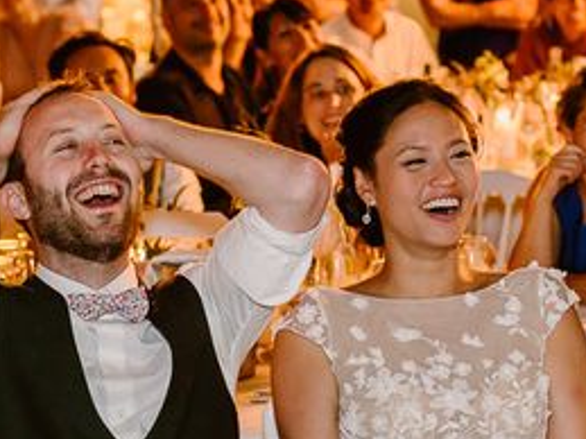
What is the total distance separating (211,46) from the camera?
21.3ft

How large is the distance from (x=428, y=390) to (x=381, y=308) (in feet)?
0.53

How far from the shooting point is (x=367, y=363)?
3124 millimetres

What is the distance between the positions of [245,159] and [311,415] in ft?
1.34

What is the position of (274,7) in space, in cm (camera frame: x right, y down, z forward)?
(-6, -70, 703)

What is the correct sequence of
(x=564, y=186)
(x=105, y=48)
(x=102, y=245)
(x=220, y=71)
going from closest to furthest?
(x=102, y=245), (x=564, y=186), (x=105, y=48), (x=220, y=71)

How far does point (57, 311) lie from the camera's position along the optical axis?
2911 mm

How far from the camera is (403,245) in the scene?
326 centimetres

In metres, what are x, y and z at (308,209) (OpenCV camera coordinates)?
(0.02, -0.01, 2.95)

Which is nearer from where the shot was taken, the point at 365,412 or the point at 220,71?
the point at 365,412

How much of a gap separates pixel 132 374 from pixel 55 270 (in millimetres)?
191

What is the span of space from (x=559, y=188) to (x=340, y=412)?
1685mm

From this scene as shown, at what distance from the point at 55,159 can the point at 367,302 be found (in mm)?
577

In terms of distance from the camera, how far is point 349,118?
337 centimetres

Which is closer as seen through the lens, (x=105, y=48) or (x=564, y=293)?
(x=564, y=293)

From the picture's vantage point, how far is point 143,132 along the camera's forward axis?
296 centimetres

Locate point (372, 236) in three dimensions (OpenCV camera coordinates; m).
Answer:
(0.13, 0.03, 3.38)

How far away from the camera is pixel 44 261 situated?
117 inches

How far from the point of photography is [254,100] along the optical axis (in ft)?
22.4

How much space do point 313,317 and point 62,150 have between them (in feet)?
1.61

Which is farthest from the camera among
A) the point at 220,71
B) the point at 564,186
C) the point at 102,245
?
the point at 220,71

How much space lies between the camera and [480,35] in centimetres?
891

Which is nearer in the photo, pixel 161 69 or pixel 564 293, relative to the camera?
pixel 564 293
